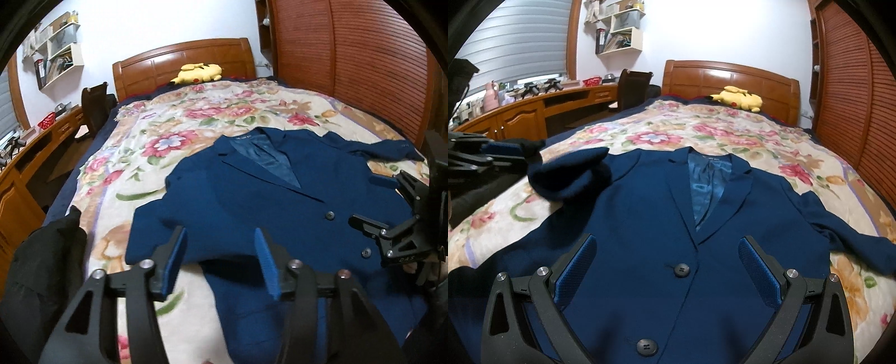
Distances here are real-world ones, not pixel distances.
the spot at pixel column 82, row 177 ↔ the spot at pixel column 223, row 171 distance: 538 millimetres
the sleeve seen at column 159, row 223 ↔ the spot at pixel column 116, row 155 distance: 464 millimetres
the spot at pixel column 228, row 79 ↔ the spot at pixel column 277, row 45 distance: 590 millimetres
the spot at pixel column 246, row 72 ↔ the spot at pixel column 308, row 71 distance: 755 millimetres
nearest pick (the spot at pixel column 228, row 79, the sleeve seen at column 159, row 223): The sleeve seen at column 159, row 223
the spot at pixel column 82, row 177 z distance from camera: 490 millimetres
far object the spot at pixel column 116, row 155 vs the spot at pixel column 223, row 171: The spot at pixel column 116, row 155
the spot at pixel column 308, row 71 camera depth: 978 millimetres
